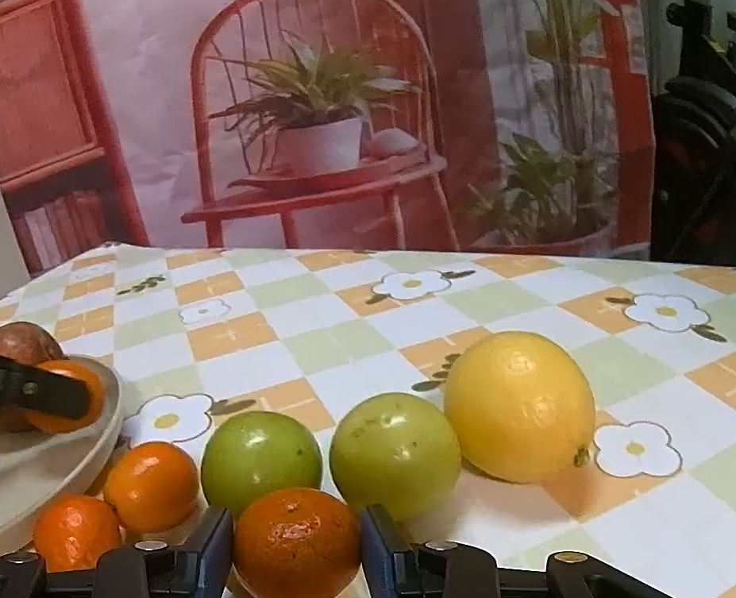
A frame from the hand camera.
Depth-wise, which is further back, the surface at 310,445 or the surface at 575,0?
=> the surface at 575,0
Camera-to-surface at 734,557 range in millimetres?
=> 163 millimeters
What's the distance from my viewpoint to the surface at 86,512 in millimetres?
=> 184 millimeters
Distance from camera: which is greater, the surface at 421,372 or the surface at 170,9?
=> the surface at 170,9
